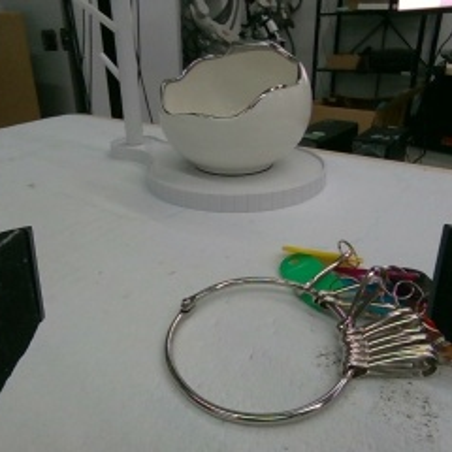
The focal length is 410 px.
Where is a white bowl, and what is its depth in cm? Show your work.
Location: (242, 117)
Edges: (169, 139), (307, 84)
Size in the image = √((307 − 169)² + (139 − 84)²) = 149 px
Real size ≈ 12.0 cm
Depth = focal length × real size / size in the image = 410 × 12.0 / 149 = 33.0 cm
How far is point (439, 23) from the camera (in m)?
2.580
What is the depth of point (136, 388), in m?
0.168
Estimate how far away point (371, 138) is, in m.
1.719
